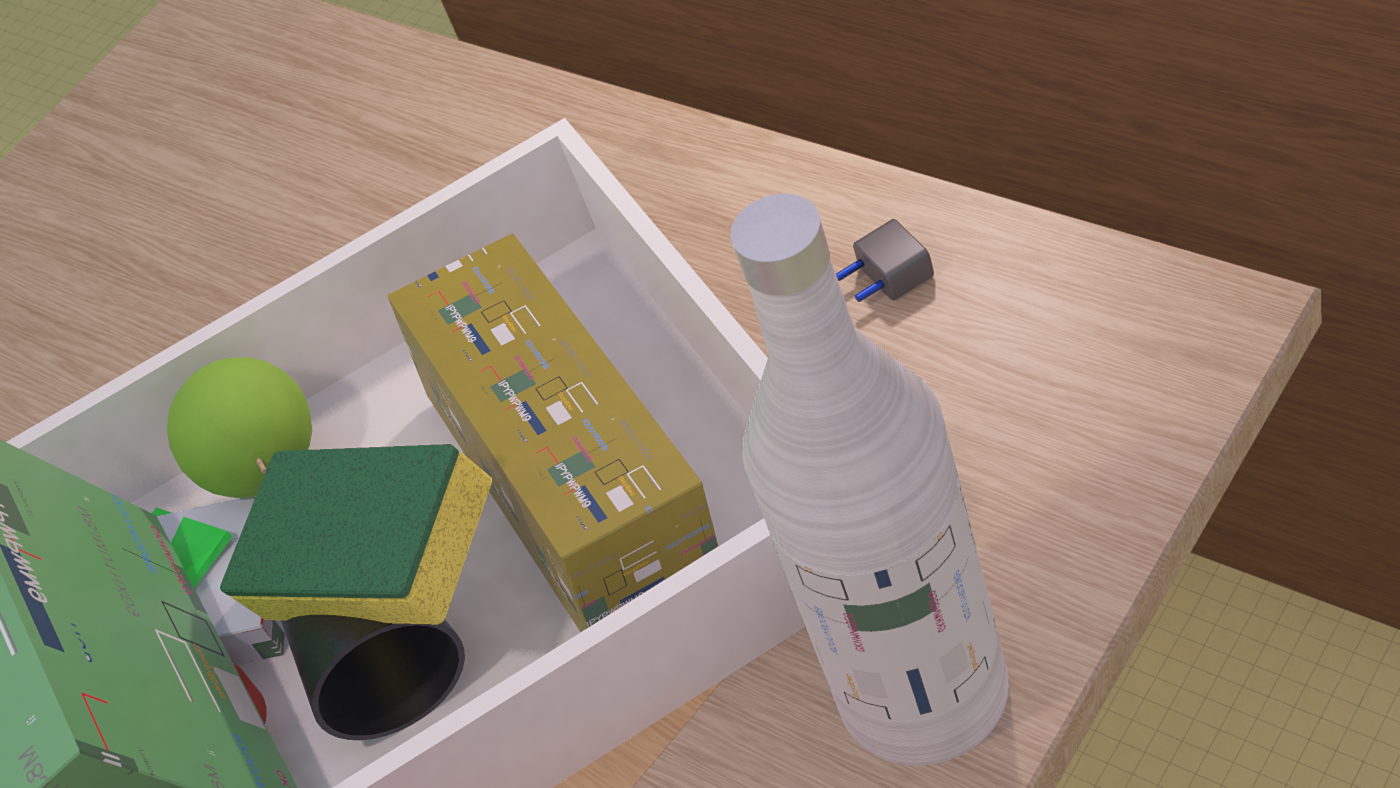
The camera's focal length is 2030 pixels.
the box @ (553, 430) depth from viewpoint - 93 cm
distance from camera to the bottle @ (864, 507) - 72 cm
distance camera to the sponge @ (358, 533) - 89 cm
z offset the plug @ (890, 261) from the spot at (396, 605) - 16 cm
